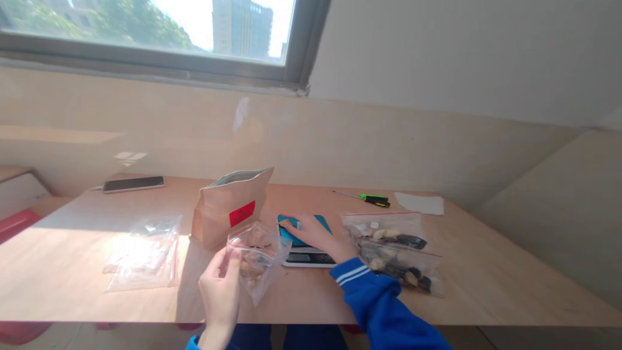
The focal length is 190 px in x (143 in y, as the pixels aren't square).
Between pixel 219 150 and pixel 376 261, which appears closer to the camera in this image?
pixel 376 261

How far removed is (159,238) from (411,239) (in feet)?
1.817

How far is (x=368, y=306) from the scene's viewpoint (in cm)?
26.2

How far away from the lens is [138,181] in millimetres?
508

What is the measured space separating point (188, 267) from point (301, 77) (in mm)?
635

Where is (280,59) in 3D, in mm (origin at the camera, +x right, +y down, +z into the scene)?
(-81, -376, 501)

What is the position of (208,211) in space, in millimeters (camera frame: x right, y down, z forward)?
(-177, 84, 299)

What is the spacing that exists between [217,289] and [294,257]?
0.203 meters

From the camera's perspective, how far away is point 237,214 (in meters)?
0.349

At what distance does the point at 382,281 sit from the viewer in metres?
0.281

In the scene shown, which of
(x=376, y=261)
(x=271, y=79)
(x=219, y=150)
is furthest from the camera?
(x=219, y=150)

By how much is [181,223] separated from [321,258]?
1.125ft

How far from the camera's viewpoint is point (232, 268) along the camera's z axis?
24.0cm

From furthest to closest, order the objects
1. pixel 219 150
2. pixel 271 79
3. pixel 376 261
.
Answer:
pixel 219 150 → pixel 271 79 → pixel 376 261

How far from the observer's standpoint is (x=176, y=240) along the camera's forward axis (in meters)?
0.352

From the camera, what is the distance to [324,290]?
1.138ft

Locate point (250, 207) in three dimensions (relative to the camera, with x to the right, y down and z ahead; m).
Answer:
(-0.124, 0.089, 0.372)

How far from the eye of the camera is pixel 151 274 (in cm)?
27.3

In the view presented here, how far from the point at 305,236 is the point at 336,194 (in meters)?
0.368

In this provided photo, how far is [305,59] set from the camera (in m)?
0.500

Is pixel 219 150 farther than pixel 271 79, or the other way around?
pixel 219 150

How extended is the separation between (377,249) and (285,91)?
22.33 inches
